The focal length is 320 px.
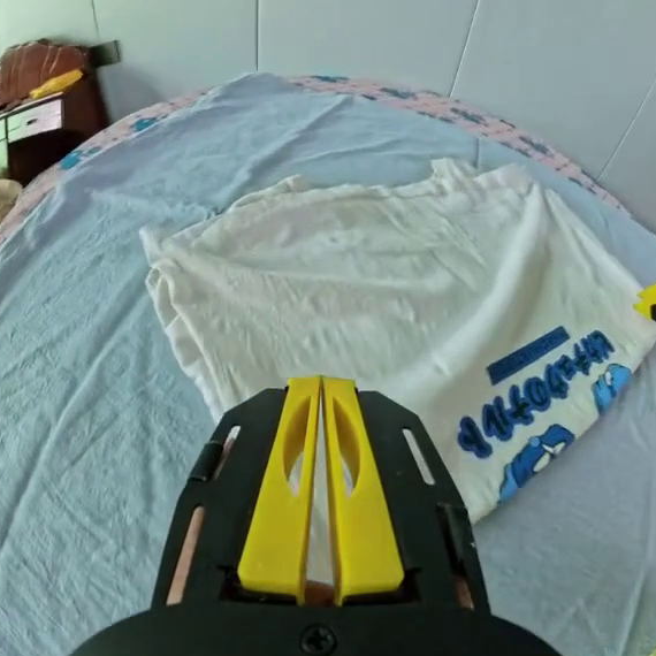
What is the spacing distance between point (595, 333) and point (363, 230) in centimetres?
28.1

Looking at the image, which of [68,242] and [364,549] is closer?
[364,549]

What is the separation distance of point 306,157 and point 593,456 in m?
0.479

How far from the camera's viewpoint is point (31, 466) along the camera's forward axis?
0.553 feet

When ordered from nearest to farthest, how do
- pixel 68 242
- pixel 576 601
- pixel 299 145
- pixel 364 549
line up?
pixel 364 549
pixel 576 601
pixel 68 242
pixel 299 145

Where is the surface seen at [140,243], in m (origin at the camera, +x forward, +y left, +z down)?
(0.304, 0.192, -0.095)

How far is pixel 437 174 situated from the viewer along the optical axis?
0.430 m

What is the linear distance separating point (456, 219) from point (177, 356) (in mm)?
334

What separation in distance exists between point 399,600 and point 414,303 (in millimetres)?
246

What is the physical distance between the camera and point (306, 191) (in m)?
0.353

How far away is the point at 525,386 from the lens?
24.5cm

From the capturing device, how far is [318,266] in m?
0.288

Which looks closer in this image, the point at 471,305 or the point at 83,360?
the point at 83,360

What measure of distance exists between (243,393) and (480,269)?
261 millimetres

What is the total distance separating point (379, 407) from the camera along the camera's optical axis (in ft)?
0.333

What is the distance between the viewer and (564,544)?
174 mm

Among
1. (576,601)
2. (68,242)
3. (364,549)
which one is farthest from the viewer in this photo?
(68,242)

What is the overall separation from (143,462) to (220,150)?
0.422m

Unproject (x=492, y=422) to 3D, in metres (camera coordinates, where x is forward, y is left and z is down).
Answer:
(0.223, -0.127, 0.068)

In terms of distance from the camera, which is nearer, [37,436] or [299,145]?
[37,436]

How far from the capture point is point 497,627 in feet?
0.123

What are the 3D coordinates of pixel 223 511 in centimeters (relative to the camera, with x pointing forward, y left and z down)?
(6.4, 2.4, 4.2)

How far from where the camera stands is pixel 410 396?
228 mm
